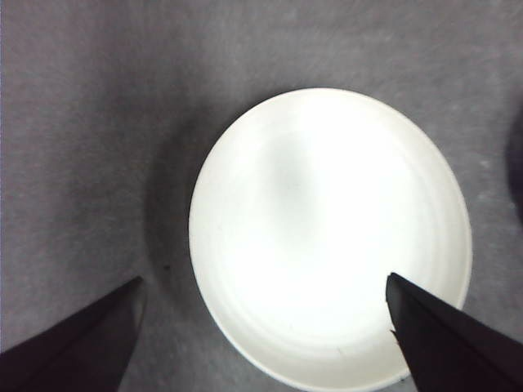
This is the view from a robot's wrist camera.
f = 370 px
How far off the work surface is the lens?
Around 25.7 centimetres

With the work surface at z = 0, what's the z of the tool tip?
Around 13.4 centimetres

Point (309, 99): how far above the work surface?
Around 2.2 centimetres

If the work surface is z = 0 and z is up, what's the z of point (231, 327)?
Around 2.0 centimetres

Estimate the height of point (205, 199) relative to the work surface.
Around 1.9 centimetres

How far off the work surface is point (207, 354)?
Around 0.0 centimetres

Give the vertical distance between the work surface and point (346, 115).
Around 1.6 centimetres

